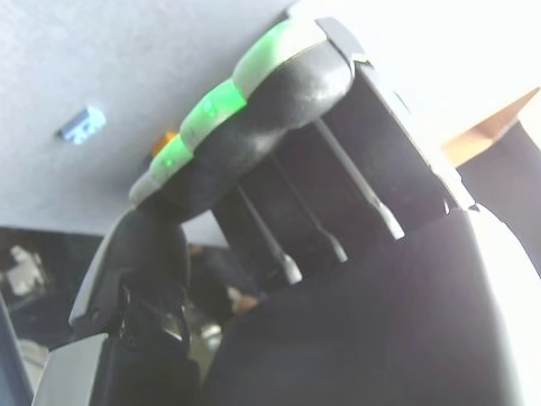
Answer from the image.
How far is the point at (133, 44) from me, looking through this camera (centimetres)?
27.5 cm
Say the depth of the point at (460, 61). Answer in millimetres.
261 mm
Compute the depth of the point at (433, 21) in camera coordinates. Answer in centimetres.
27.2 cm
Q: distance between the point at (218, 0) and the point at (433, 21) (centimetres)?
16.1 cm
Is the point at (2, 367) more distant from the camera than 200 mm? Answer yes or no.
Yes
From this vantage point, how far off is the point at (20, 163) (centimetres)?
33.1 cm
